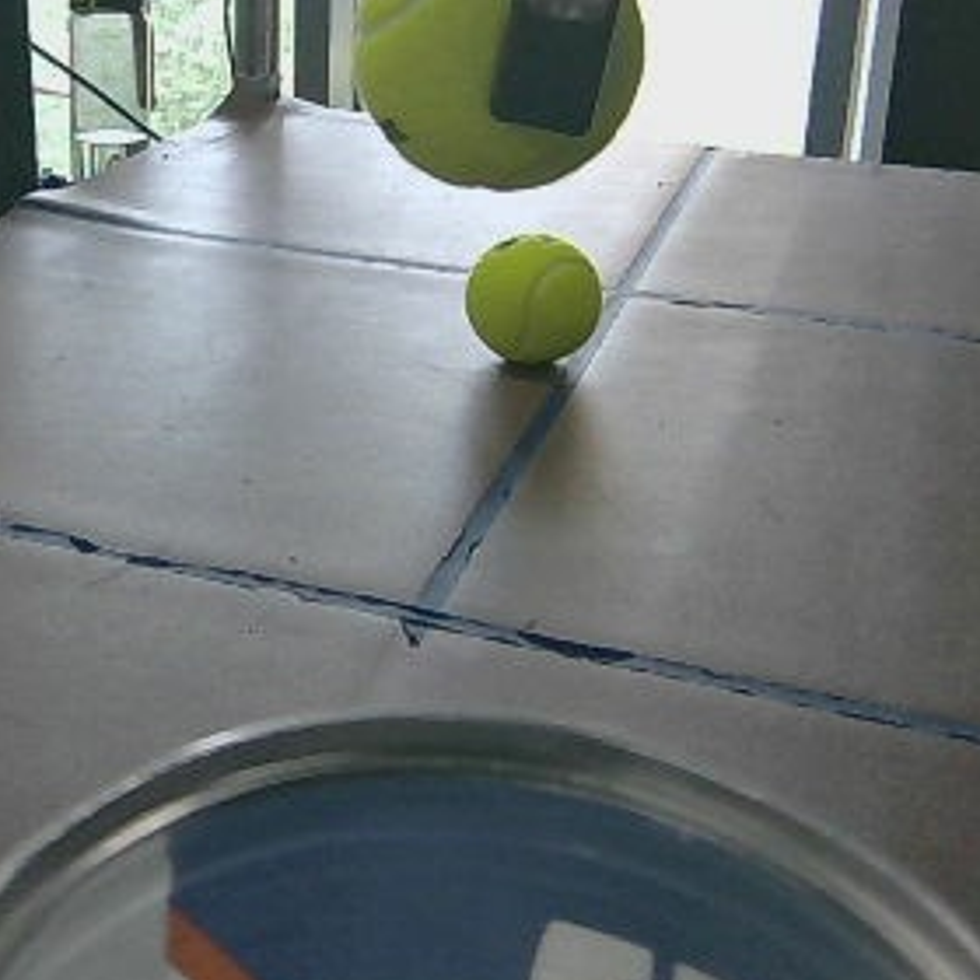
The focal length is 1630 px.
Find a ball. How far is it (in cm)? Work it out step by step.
Location: (533, 285)
Edges: (467, 297), (600, 297)
Span in the image = 600 − 467 = 133 px
True span ≈ 6.5 cm
Distance = focal length × true span ÷ span in the image = 1630 × 6.5 ÷ 133 = 79.7 cm
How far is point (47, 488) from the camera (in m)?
0.679
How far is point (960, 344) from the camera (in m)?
0.865
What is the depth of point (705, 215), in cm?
110.0
